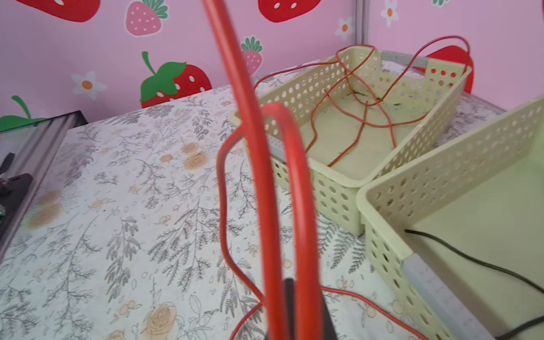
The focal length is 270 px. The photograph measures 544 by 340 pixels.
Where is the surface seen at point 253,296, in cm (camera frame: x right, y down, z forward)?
(-1.5, 10.9, 27.5)

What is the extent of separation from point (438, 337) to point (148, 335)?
240mm

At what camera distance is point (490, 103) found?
443 millimetres

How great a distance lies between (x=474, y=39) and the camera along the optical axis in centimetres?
43.7

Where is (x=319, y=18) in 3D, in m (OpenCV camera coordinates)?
(0.128, -0.376, 0.682)

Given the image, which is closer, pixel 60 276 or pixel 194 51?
pixel 60 276

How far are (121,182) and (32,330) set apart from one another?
19.0 cm

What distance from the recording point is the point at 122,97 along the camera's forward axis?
66.1 centimetres

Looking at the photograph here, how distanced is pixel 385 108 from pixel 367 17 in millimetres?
374

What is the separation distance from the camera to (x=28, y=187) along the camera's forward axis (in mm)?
465

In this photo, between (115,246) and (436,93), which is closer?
(115,246)

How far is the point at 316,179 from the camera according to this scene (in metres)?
0.29

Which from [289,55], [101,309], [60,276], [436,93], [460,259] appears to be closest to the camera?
[460,259]

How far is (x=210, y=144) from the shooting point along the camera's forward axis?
475 mm

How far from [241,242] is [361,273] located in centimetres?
13.2

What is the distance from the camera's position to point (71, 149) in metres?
0.54

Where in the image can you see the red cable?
(253,121)

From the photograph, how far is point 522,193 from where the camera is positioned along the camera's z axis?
0.942 feet
